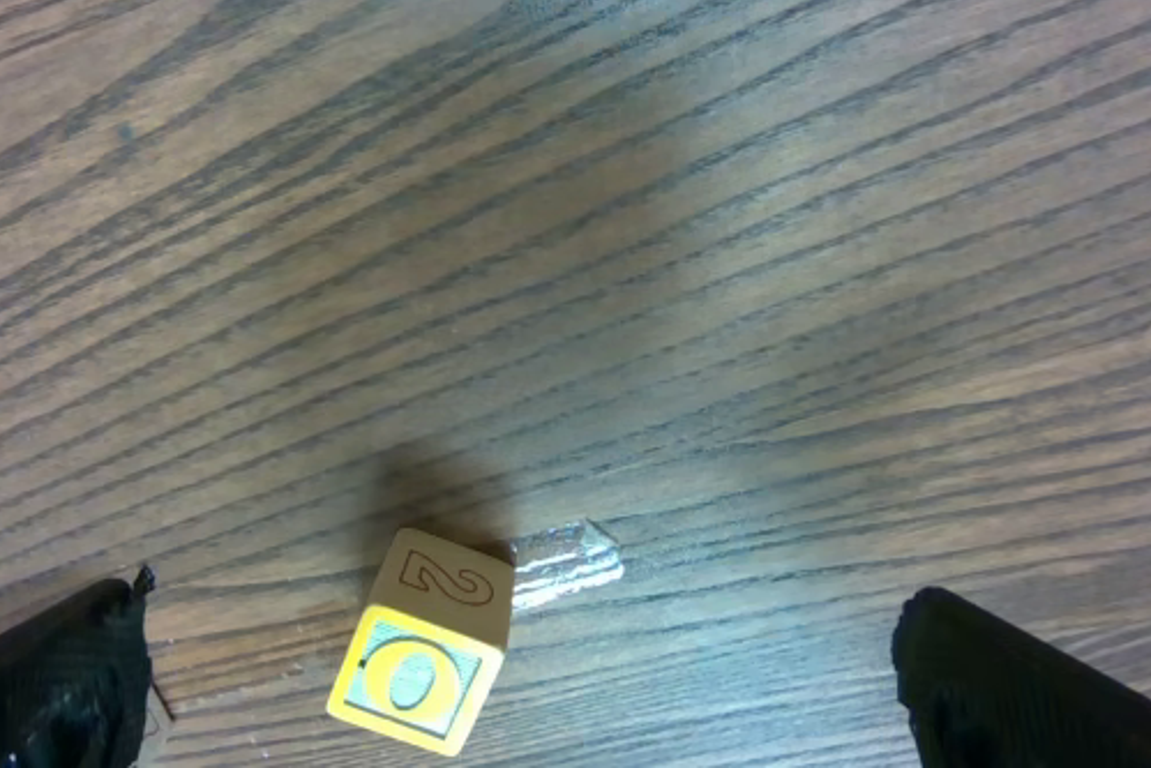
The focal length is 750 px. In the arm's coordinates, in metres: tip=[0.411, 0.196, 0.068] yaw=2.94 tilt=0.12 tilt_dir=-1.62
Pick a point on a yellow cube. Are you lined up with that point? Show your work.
Yellow cube: pixel (425, 651)
Going straight down, the gripper lands at: (547, 405)
Error right in the picture: about -0.023 m
Error up in the picture: about -0.041 m
Picture right, in the arm's axes = (cos(yaw), sin(yaw)) = (cos(2.94), sin(2.94)) = (-0.980, 0.200)
Picture up, in the arm's axes = (-sin(yaw), cos(yaw)) = (-0.200, -0.980)
Move = error right * picture right + error up * picture up = -0.023 * (-0.980, 0.200) + (-0.041) * (-0.200, -0.980) = (0.031, 0.036) m
Target = tip + move = (0.411, 0.196) + (0.031, 0.036) = (0.442, 0.232) m
Distance to move = sqrt(0.031^2 + 0.036^2) = 0.048 m
Lined up (within 0.02 m)? 0.048 >= 0.02, so no
